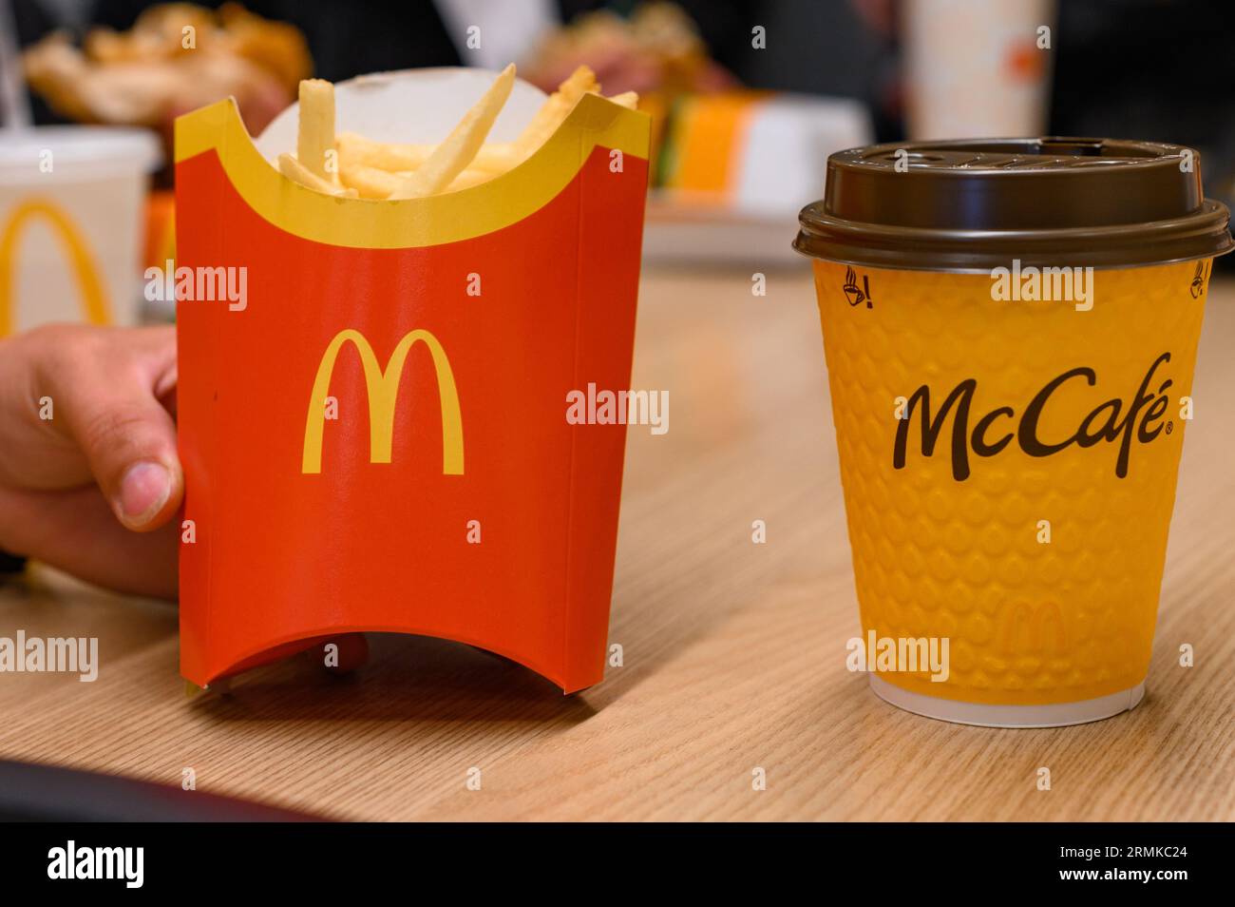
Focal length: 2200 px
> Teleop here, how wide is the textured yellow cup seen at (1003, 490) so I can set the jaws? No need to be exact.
about 9 centimetres
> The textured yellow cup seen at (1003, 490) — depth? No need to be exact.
about 44 centimetres
